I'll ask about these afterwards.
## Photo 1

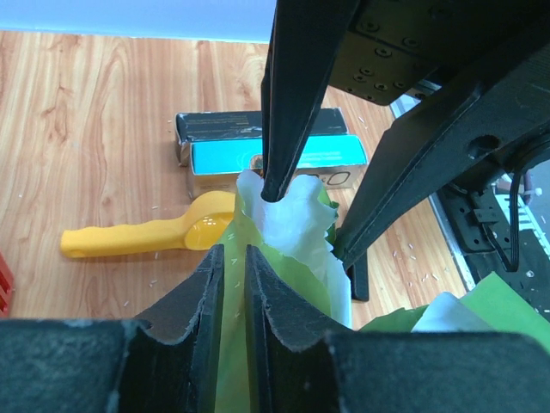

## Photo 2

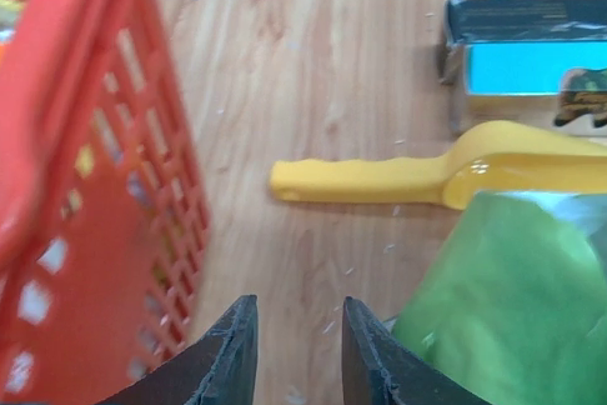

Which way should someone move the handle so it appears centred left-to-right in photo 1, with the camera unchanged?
right

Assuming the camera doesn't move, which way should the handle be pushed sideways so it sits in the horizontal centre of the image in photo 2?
left

